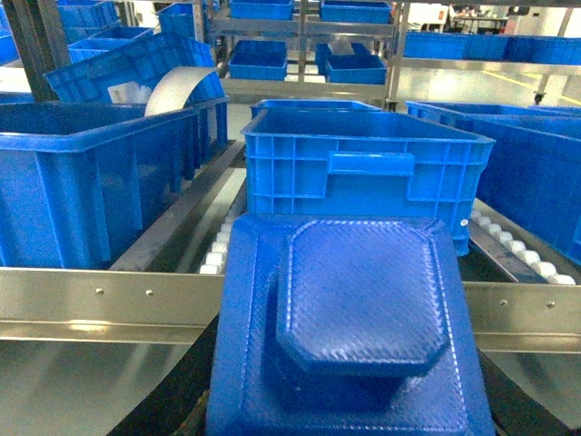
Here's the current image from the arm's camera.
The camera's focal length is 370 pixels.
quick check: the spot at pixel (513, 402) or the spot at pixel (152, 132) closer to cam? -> The spot at pixel (513, 402)
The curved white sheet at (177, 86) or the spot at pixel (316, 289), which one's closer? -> The spot at pixel (316, 289)
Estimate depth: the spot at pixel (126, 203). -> 495 millimeters
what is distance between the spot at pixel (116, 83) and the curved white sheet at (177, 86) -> 180 millimeters
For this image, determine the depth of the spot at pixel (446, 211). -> 489 millimeters
